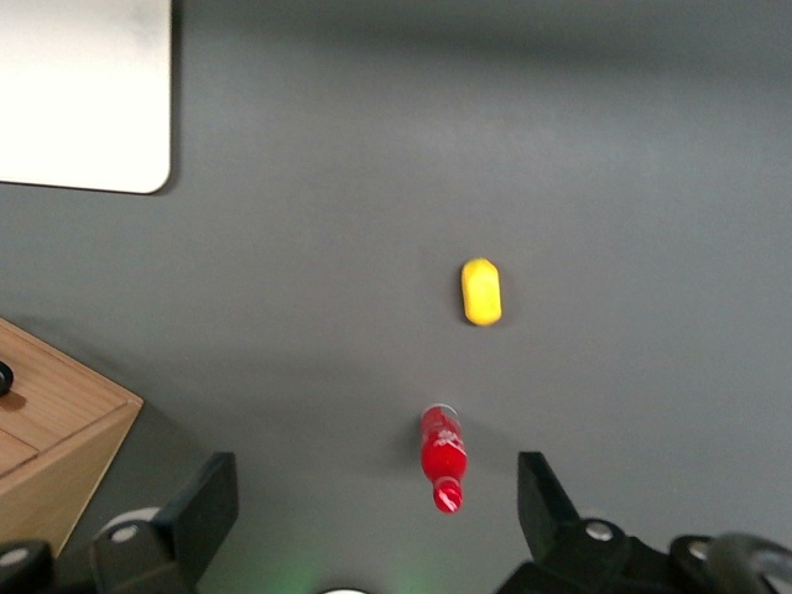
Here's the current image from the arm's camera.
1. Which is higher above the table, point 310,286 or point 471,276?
point 471,276
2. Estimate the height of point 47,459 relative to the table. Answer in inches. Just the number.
6.6
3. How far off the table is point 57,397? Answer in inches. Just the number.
3.3
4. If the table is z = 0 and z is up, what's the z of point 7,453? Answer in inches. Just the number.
7.2
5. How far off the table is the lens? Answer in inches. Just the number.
24.1
